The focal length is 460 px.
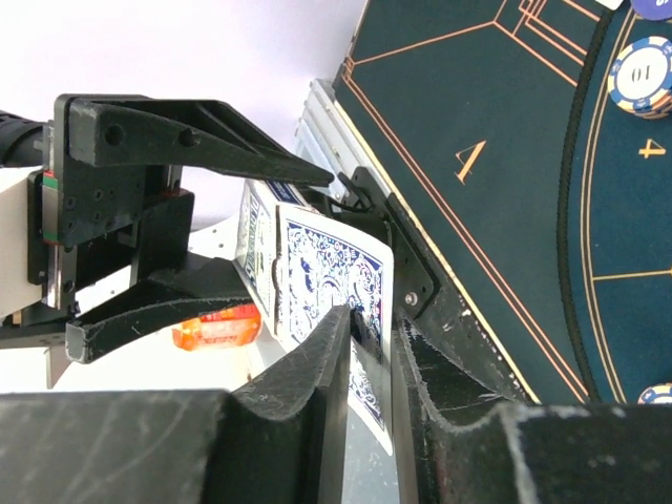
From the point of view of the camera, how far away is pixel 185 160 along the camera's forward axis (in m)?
0.21

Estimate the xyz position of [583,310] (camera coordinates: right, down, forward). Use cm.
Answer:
(17.4, 4.1, 30.5)

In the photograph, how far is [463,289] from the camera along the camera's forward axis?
1.371ft

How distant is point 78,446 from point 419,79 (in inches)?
19.09

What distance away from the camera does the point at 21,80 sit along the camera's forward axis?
1.798 feet

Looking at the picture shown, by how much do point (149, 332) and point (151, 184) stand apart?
0.08 meters

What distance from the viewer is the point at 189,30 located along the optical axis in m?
0.57

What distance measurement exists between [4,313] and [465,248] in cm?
33.7

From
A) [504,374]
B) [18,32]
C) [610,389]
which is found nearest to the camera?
[610,389]

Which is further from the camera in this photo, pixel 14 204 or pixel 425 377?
pixel 14 204

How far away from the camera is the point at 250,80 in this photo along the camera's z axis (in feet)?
2.12

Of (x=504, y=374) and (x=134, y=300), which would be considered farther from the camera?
(x=504, y=374)

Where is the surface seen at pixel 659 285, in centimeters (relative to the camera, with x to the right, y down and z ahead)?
(19.7, 2.0, 26.0)

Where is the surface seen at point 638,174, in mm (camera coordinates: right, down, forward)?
(190, -49, 270)

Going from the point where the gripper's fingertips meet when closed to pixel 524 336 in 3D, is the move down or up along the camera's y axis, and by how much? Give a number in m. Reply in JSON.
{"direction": "down", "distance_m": 0.040}

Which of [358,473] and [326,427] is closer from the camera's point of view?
[326,427]

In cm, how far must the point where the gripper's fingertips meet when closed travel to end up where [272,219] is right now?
7.8

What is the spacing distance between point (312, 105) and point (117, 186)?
513 millimetres

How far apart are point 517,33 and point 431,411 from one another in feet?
1.23

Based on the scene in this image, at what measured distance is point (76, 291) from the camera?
212 millimetres

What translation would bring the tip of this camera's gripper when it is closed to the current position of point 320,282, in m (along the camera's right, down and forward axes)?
(-0.015, -0.017, 0.019)

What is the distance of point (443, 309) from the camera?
44.0cm

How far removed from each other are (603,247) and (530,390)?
13.1cm

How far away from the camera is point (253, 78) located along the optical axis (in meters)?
0.65

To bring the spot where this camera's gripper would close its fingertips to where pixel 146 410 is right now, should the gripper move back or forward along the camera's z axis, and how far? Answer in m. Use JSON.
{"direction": "back", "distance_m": 0.112}

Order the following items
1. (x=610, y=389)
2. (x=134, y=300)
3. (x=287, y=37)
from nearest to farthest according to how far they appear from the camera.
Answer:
(x=134, y=300), (x=610, y=389), (x=287, y=37)

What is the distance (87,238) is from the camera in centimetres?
20.1
